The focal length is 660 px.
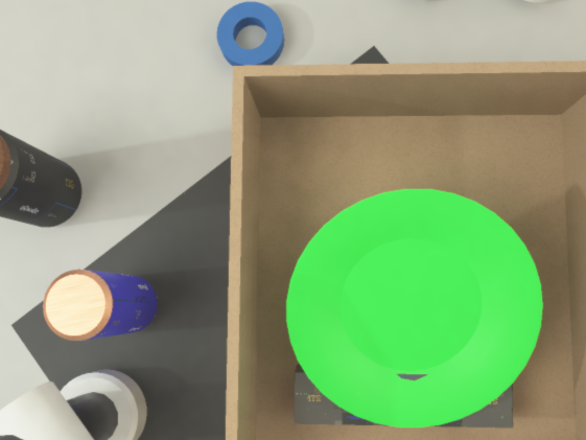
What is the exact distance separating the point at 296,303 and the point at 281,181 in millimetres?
141

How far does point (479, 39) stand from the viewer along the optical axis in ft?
2.076

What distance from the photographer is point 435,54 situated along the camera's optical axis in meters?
0.634

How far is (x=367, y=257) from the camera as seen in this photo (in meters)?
0.533

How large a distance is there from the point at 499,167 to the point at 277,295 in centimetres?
23.8

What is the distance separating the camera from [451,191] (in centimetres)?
61.3

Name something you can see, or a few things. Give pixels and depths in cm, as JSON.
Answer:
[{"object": "can", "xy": [98, 304], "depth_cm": 48.9}, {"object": "plate", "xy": [414, 307], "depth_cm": 54.1}]

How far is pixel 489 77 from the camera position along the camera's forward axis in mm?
516

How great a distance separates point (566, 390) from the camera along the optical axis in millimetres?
585

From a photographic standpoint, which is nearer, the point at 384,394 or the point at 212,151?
the point at 384,394

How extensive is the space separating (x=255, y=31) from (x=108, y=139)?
0.586 ft

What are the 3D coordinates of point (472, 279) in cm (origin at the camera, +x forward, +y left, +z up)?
(53.3, -14.5, -4.8)

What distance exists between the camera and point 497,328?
21.09 inches

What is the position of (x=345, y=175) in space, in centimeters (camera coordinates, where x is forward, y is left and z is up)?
(62.2, -4.9, 4.2)

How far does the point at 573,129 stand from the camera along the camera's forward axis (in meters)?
0.583

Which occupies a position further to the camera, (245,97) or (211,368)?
(211,368)

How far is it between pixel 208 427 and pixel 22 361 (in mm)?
187

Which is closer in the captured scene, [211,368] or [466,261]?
[466,261]
